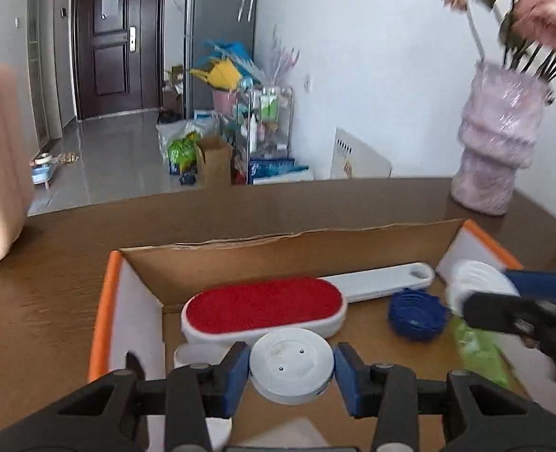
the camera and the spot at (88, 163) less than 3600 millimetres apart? Yes.
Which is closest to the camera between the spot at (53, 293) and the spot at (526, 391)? The spot at (526, 391).
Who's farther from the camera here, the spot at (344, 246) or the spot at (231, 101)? The spot at (231, 101).
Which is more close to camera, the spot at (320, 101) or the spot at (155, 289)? The spot at (155, 289).
